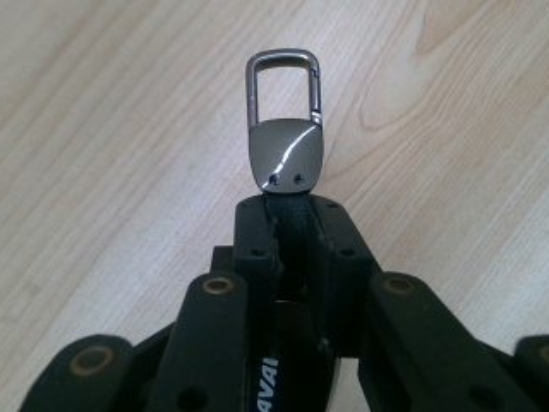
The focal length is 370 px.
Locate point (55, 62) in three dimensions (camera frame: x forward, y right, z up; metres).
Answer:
(0.165, -0.102, 0.067)

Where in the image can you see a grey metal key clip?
(285, 121)

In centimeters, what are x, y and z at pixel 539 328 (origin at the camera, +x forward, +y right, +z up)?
(15.6, 10.6, -4.9)

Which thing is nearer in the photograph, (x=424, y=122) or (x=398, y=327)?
(x=398, y=327)

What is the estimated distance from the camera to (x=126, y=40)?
167 mm

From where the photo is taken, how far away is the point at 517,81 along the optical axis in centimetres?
16.7

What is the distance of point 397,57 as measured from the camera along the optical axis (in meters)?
0.168

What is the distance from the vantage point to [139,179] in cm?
16.1

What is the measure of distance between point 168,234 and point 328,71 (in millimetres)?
100

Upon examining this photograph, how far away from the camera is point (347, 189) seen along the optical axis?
0.529ft

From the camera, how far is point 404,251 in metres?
0.159

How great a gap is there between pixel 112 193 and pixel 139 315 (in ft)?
0.178

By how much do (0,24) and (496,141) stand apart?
0.231m

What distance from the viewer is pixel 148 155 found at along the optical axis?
0.162 m

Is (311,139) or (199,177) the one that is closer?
(311,139)

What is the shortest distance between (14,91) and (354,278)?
17.5cm

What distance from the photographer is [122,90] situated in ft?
0.540

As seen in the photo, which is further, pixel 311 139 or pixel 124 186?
pixel 124 186
